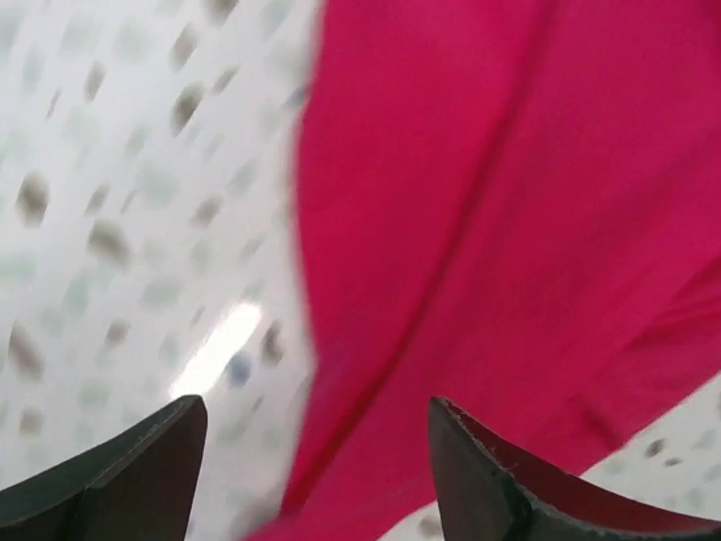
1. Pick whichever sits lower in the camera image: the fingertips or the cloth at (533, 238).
the fingertips
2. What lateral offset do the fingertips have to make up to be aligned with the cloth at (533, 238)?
10.1 centimeters to the right
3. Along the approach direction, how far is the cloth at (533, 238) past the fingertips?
11.4 centimeters
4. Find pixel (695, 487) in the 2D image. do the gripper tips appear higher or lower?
higher
